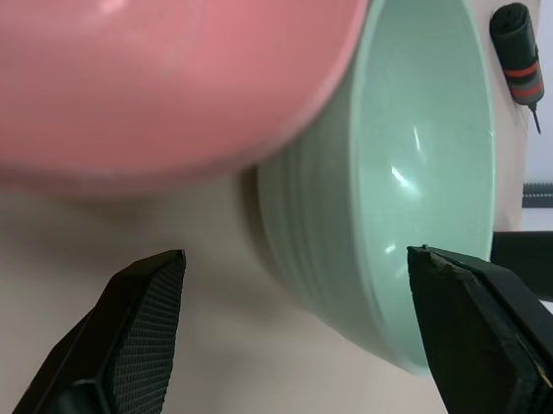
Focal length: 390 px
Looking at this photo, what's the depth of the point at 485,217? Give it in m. 0.191 m
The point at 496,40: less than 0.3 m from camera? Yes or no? no
